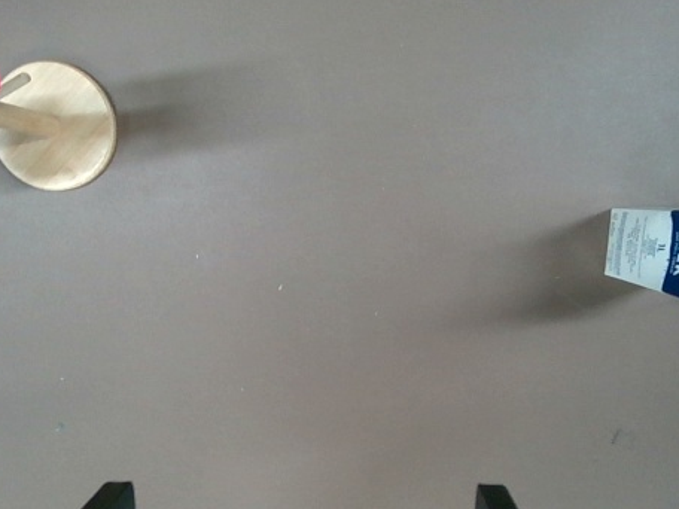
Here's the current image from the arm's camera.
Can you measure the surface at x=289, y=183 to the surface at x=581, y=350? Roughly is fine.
362 mm.
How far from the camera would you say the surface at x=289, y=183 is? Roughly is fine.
602 mm.
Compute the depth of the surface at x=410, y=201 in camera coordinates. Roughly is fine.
603 mm.
